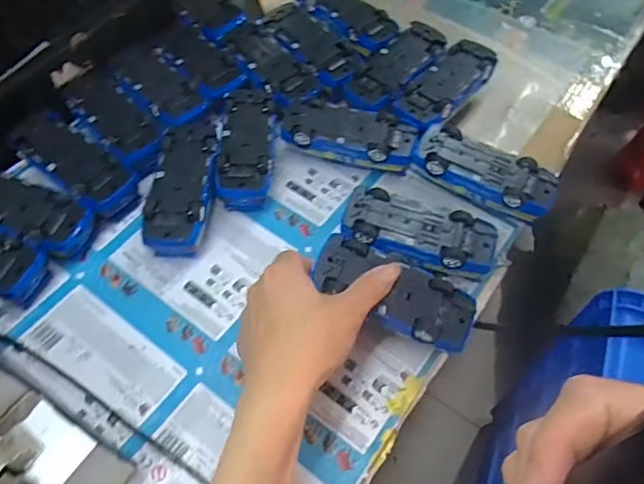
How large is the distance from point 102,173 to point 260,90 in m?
0.17

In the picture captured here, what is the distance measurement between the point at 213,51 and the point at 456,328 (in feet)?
1.26

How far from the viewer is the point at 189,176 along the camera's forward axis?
46.7 cm

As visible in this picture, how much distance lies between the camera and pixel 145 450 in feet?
1.25

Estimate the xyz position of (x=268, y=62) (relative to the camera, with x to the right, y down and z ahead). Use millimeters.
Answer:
(-57, -190, 553)

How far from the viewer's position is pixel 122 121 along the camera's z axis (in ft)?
1.67

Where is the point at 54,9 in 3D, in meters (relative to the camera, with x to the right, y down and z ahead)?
(-0.298, -0.258, 0.580)

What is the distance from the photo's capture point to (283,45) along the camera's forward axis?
1.866 feet

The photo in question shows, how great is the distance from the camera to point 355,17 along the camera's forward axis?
59.7 centimetres

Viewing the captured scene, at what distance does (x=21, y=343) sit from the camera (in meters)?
0.42

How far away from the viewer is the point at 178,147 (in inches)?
19.10

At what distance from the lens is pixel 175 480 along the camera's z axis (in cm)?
37.0

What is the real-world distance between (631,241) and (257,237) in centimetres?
89.9

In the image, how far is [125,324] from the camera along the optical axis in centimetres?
43.5

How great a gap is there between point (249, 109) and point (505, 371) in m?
0.90

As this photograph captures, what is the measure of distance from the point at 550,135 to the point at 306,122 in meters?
0.27

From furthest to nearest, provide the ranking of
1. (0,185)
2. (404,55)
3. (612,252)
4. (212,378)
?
(612,252), (404,55), (0,185), (212,378)

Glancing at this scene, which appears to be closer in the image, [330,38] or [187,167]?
[187,167]

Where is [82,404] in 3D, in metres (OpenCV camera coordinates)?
(-0.183, 0.124, 0.399)

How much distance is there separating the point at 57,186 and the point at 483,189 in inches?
14.98

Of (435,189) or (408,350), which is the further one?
(435,189)

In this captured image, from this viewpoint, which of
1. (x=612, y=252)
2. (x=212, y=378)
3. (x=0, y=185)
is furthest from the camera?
(x=612, y=252)

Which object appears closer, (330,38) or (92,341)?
(92,341)
